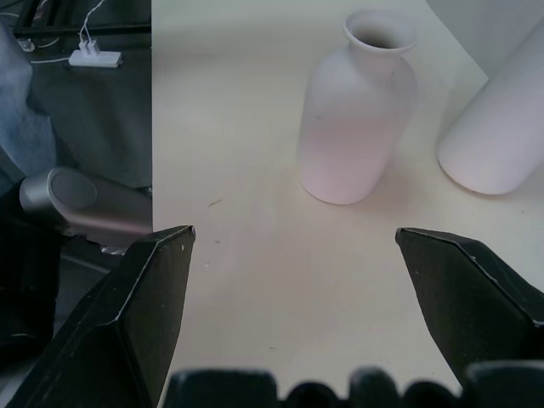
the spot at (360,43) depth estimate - 194 millimetres
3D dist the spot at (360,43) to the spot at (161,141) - 217 millimetres
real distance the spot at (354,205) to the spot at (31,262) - 345 millimetres
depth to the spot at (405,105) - 224 millimetres
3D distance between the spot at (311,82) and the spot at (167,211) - 158 millimetres
